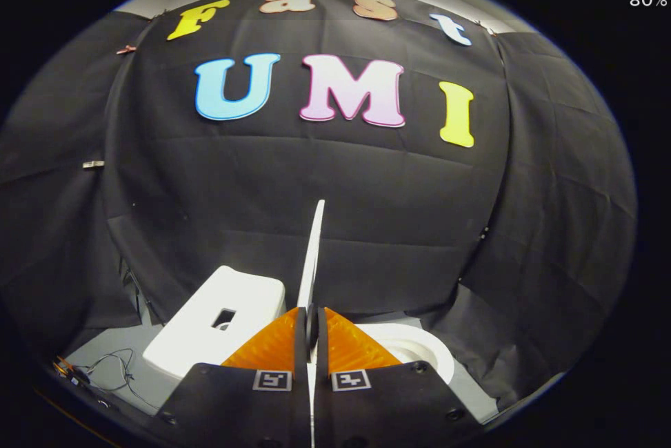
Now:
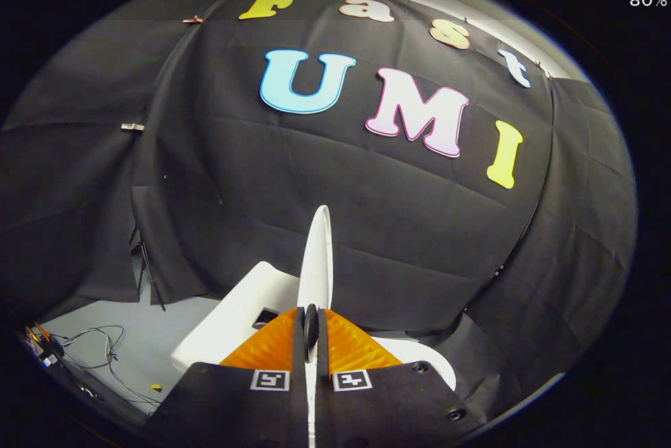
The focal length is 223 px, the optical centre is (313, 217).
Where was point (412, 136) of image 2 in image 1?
[350, 115]
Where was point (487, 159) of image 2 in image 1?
[437, 122]
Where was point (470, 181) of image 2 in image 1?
[424, 147]
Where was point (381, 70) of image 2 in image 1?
[306, 58]
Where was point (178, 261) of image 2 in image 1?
[166, 281]
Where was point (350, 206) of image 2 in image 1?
[304, 197]
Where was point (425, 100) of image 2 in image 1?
[356, 77]
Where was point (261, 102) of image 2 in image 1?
[199, 116]
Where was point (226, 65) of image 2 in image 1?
[162, 88]
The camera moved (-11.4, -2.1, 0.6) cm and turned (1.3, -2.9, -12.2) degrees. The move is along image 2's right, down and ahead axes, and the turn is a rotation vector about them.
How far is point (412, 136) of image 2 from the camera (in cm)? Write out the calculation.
In image 1: (350, 115)
Lens distortion: too large to triangulate
Depth ≈ 70.6 cm
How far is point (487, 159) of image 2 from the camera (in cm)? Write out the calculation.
In image 1: (437, 122)
Lens distortion: too large to triangulate
Depth ≈ 65.8 cm
